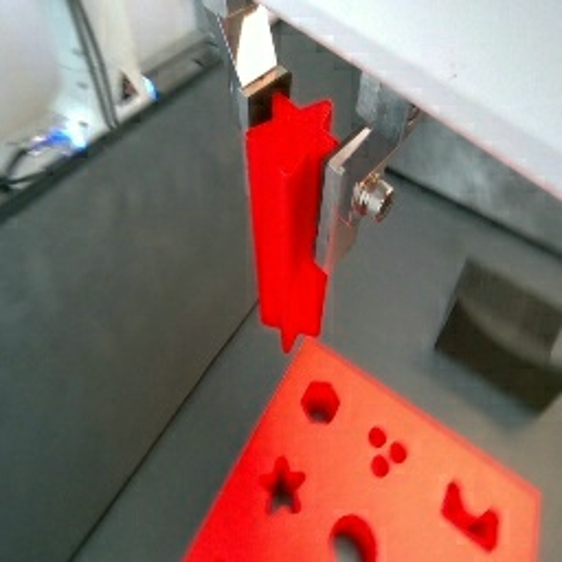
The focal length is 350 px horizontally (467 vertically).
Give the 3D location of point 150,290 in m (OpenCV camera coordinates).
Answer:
(-0.132, 0.006, 0.366)

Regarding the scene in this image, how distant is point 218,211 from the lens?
0.42 metres

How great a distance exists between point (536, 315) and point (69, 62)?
66.2cm

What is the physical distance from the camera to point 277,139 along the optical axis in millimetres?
124

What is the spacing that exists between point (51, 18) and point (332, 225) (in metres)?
0.50

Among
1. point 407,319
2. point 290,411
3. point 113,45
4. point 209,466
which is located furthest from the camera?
point 113,45

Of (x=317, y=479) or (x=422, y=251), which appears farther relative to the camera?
(x=422, y=251)

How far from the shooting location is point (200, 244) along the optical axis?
1.334 ft

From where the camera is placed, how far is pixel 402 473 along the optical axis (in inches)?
11.82

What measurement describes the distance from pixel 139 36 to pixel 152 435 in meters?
0.80

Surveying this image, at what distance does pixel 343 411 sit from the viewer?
0.33 metres

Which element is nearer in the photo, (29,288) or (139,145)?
(29,288)

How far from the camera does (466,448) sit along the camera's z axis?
31.1 cm

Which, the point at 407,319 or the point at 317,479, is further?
the point at 407,319

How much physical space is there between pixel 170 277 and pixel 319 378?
0.18m

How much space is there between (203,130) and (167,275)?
0.465ft

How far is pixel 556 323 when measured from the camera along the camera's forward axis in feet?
1.35

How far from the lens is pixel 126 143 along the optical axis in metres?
0.36

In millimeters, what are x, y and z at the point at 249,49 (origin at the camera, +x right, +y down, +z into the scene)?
(-9, -63, 122)

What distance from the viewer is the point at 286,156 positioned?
0.389 feet

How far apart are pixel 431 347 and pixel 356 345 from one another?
0.09 meters

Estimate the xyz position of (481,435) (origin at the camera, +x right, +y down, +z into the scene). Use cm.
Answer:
(22.5, 12.4, 36.9)

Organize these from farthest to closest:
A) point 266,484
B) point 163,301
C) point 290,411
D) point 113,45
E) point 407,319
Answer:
point 113,45 > point 407,319 > point 163,301 > point 290,411 > point 266,484
